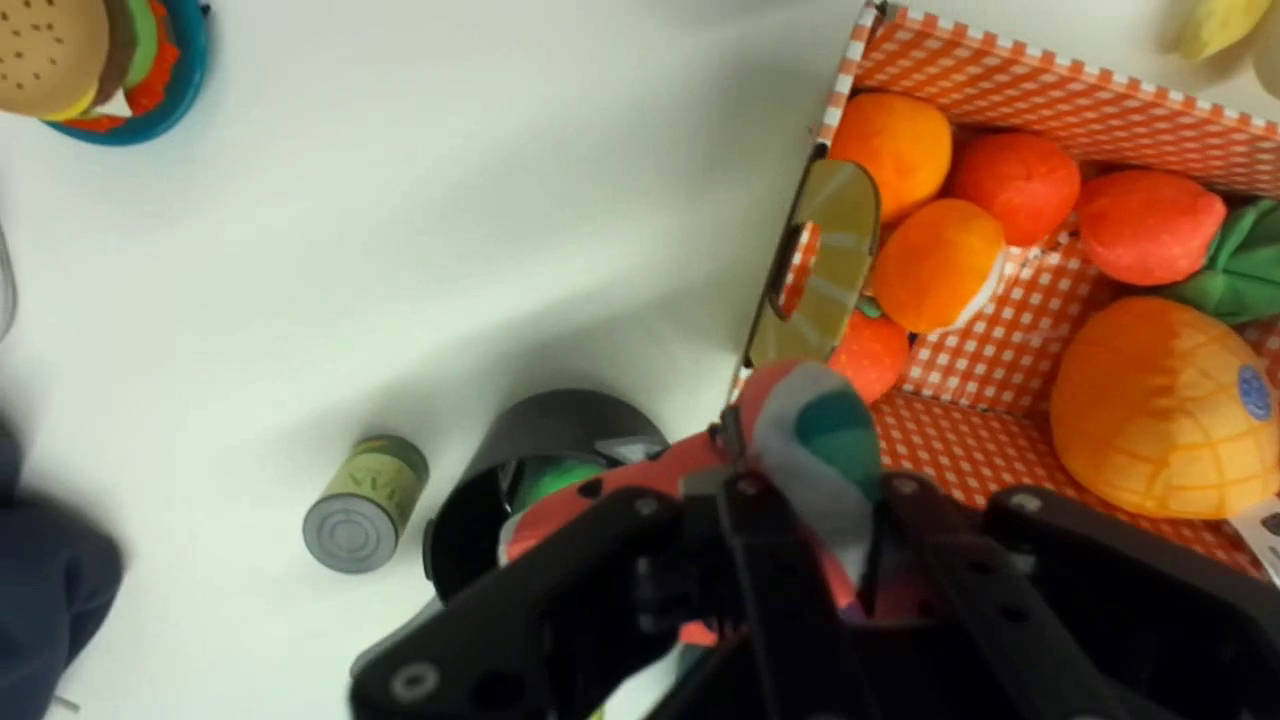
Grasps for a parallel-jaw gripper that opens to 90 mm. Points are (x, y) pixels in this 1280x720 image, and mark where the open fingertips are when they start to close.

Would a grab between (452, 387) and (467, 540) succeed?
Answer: No

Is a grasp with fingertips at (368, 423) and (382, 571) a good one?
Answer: Yes

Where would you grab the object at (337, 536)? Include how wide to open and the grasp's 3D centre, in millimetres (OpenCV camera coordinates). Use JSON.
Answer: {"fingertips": [[310, 470], [429, 529]], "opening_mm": 66, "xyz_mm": [-139, 70, 375]}

